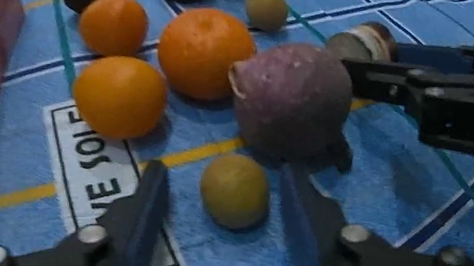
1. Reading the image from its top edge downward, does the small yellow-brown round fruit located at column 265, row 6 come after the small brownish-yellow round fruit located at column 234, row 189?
no
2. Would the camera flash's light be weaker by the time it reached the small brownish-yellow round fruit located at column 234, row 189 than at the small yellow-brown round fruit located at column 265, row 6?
no
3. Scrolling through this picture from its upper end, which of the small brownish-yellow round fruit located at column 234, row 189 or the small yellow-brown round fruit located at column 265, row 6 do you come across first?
the small yellow-brown round fruit
